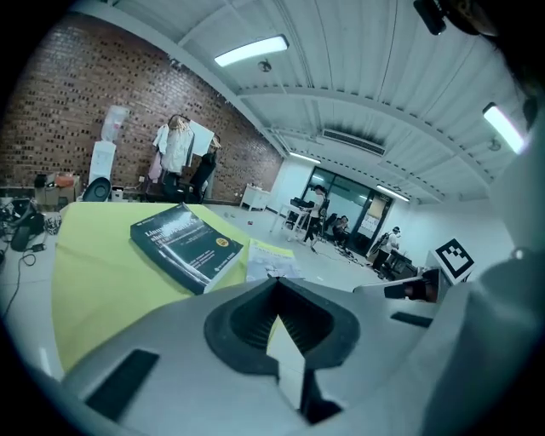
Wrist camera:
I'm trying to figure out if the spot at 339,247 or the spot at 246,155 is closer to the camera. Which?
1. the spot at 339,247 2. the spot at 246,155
2
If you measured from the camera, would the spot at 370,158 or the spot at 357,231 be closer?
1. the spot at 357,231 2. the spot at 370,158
2
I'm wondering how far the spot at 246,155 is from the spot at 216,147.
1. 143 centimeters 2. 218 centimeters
1
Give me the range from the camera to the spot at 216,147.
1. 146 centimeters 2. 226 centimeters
2
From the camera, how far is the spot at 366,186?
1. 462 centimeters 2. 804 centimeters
1
